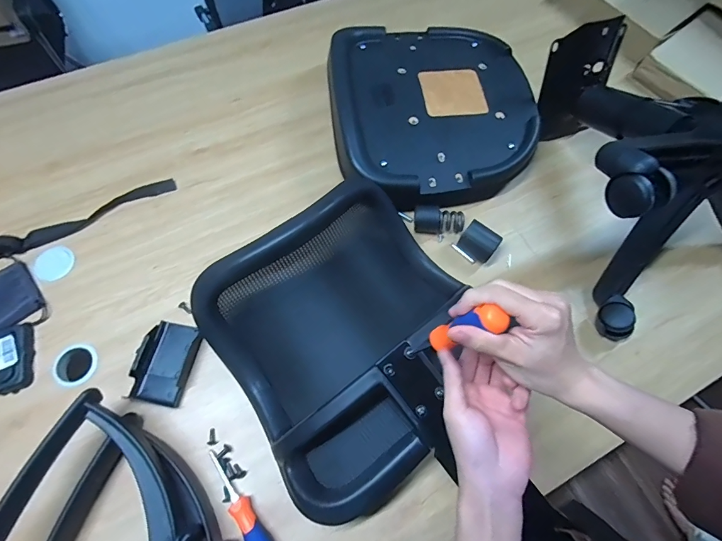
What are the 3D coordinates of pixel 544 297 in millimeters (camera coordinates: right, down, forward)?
(157, 23, 320)

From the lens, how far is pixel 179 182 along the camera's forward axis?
2.485 feet

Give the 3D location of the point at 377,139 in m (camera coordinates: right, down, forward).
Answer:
(0.031, -0.247, 0.704)

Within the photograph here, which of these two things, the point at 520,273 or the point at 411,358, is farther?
the point at 520,273

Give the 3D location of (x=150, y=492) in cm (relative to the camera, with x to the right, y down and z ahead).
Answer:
(-27.1, 28.7, 48.0)

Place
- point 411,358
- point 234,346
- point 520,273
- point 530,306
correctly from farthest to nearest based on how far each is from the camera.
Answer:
point 520,273 → point 234,346 → point 411,358 → point 530,306

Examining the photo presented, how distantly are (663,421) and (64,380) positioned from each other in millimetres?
787

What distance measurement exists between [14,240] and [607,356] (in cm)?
109.4

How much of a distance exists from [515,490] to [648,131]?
0.618m

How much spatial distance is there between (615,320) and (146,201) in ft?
2.860

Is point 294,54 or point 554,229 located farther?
point 294,54

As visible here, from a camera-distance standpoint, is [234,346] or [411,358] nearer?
[411,358]

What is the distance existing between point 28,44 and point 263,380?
1.761 m

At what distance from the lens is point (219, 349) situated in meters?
0.565

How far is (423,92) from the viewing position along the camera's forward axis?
777 millimetres

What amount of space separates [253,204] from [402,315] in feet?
1.206

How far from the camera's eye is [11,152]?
2.474 ft

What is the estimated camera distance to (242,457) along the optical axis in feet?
1.824

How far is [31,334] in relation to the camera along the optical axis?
0.622m

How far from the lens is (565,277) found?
67.8 centimetres

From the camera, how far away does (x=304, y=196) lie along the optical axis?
0.727m

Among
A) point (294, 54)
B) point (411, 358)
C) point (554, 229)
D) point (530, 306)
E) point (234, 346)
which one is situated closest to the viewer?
point (530, 306)

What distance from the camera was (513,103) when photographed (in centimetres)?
76.0
